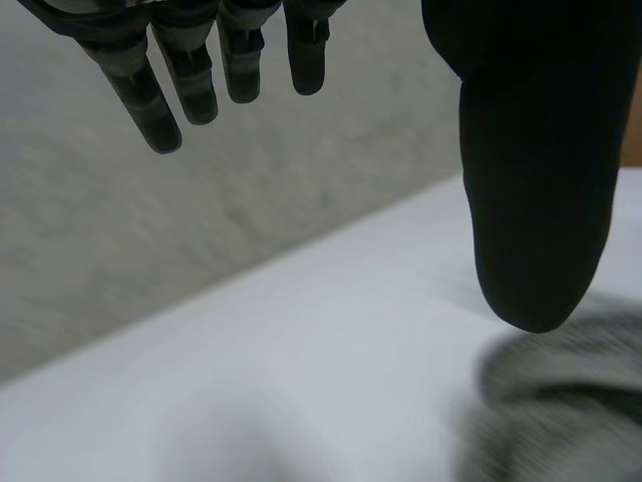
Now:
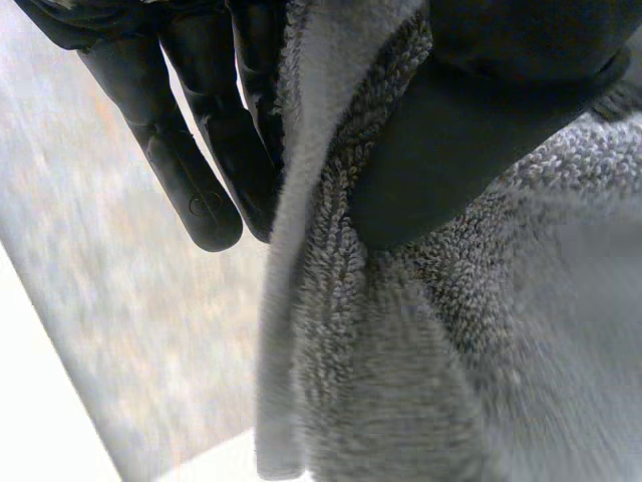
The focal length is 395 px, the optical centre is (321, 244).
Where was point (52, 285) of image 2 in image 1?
out of view
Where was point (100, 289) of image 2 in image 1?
out of view
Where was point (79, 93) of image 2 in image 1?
out of view
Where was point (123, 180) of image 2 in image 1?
out of view
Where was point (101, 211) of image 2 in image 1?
out of view
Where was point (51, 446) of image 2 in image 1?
out of view
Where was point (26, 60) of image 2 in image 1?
out of view
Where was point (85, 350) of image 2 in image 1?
out of view
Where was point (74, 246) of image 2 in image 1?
out of view
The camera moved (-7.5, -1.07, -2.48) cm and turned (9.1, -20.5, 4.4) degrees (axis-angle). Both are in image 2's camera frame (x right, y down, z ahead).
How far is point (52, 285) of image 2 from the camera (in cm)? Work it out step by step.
Match in image 1: out of view, so can't triangulate
Depth ≈ 62.4 cm
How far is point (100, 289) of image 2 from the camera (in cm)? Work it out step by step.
Match in image 1: out of view, so can't triangulate
Depth ≈ 63.6 cm
